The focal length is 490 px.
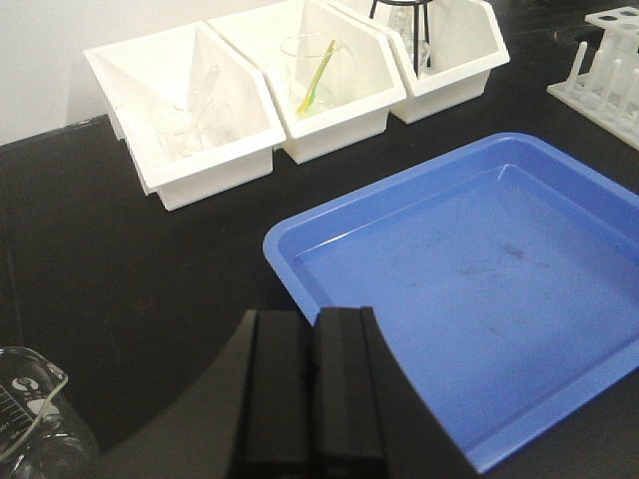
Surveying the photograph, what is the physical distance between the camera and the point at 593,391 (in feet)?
1.070

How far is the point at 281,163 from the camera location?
591 millimetres

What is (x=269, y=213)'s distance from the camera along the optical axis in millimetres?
526

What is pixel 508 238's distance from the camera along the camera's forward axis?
47.1 centimetres

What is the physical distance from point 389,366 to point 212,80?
574mm

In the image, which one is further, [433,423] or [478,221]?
[478,221]

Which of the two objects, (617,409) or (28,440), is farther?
(617,409)

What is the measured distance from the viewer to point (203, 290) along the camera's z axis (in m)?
0.453

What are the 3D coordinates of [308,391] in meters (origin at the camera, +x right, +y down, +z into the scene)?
(0.000, 0.031, 0.090)

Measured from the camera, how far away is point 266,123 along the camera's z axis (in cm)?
52.6

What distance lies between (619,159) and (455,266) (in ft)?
0.857

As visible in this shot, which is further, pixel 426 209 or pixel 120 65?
pixel 120 65

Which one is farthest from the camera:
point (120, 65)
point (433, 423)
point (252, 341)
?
point (120, 65)

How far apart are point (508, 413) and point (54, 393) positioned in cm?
29.5

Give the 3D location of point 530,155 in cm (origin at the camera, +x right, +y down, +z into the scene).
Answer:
(23.9, -7.2, 53.2)

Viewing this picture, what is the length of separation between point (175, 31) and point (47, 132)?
0.230m

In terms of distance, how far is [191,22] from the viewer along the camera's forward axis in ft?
2.274

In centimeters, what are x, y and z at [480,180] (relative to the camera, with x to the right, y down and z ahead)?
(18.8, -4.5, 53.6)

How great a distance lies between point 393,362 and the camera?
97 millimetres

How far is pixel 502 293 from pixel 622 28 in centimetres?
39.0

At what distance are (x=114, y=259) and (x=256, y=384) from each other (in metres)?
0.441

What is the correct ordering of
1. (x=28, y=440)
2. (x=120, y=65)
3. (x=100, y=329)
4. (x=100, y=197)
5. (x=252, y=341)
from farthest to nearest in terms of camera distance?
(x=120, y=65) > (x=100, y=197) > (x=100, y=329) > (x=28, y=440) > (x=252, y=341)

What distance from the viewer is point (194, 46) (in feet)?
2.118
